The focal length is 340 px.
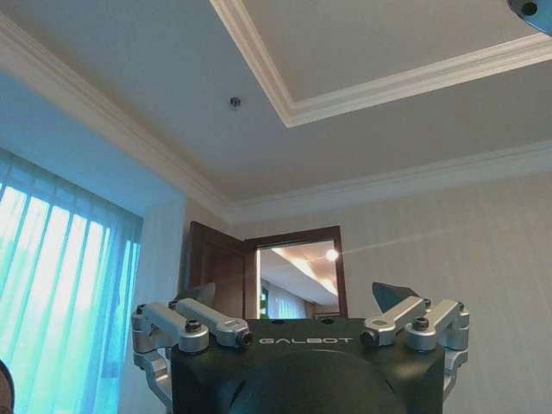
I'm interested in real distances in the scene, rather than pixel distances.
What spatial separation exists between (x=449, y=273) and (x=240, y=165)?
177.8cm

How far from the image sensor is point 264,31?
1.81 meters

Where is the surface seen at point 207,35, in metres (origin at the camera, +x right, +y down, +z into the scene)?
(-0.344, -0.852, 1.646)

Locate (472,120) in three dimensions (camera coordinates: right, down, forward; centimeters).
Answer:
(129.2, -60.0, 224.3)

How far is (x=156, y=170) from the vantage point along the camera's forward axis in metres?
2.41

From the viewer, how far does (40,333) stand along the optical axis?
7.737 feet

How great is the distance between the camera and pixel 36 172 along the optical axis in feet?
8.32

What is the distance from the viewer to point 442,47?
6.250 feet

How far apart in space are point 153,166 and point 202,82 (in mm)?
759

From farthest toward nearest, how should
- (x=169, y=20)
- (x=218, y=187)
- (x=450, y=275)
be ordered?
1. (x=218, y=187)
2. (x=450, y=275)
3. (x=169, y=20)

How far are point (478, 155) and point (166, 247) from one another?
98.64 inches

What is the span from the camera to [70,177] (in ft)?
7.96

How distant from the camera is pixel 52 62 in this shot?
1.73 m

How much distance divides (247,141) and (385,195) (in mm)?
1240

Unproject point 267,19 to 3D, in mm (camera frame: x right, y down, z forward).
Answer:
(-53, -987, 1742)

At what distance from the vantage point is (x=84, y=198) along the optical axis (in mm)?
2883

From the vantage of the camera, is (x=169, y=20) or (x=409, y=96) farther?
(x=409, y=96)

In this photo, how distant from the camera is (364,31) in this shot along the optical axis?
5.937 feet

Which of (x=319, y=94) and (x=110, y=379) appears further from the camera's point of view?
(x=110, y=379)

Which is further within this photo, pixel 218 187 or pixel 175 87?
pixel 218 187

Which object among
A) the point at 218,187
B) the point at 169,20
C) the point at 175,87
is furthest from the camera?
the point at 218,187

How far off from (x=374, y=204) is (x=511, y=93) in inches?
47.43

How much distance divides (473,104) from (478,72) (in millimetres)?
246
